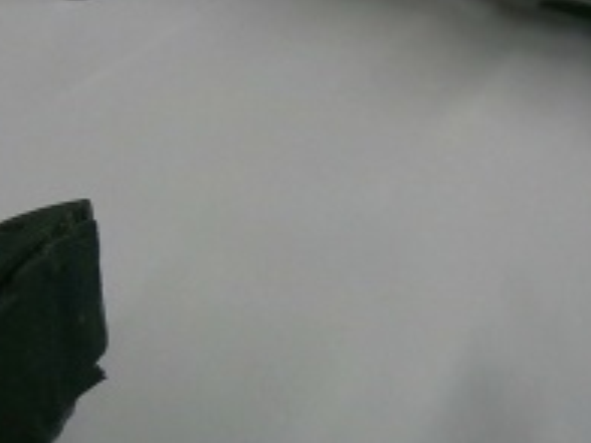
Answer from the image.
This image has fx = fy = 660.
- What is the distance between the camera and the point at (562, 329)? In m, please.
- 0.180 metres or so.
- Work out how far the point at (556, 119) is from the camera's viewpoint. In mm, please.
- Depth: 250 millimetres.
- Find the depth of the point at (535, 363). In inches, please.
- Around 6.8 inches.
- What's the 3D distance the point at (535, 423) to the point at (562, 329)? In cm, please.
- ~3.2 centimetres
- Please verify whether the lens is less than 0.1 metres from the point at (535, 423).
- No
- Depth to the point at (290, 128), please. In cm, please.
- Close to 23.2 centimetres.
